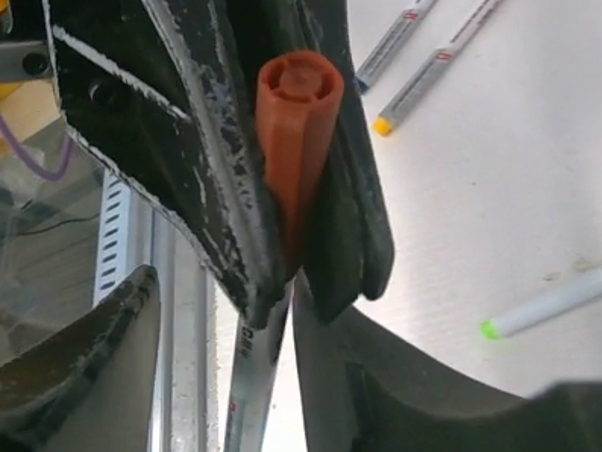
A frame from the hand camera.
**Figure out whether the point at column 141, row 240 or the point at column 103, row 393 is nearer the camera.**
the point at column 103, row 393

**From where the camera sits, does the point at column 461, row 278 lie nearer than the point at column 241, row 216?**
no

**If you measured from the camera, would the point at column 112, row 126 or the point at column 62, row 335 be closer?**
the point at column 62, row 335

**How much distance separates the camera from the point at column 219, row 144?**
3.5 inches

